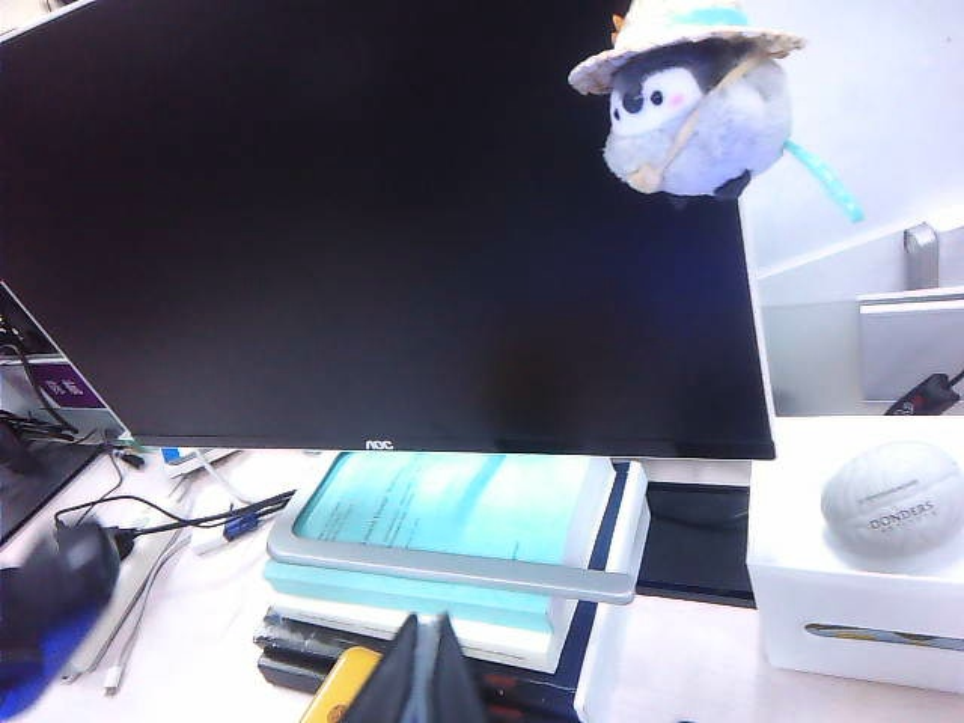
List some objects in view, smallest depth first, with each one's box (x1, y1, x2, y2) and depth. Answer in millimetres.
1. penguin plush toy: [569, 0, 803, 199]; 210 mm
2. white ball: [821, 441, 964, 557]; 360 mm
3. black computer monitor: [0, 0, 773, 458]; 388 mm
4. white box: [747, 417, 964, 693]; 395 mm
5. yellow object: [300, 646, 381, 723]; 420 mm
6. turquoise book: [265, 452, 615, 633]; 515 mm
7. white cable: [104, 535, 190, 696]; 652 mm
8. black cable: [54, 491, 294, 536]; 775 mm

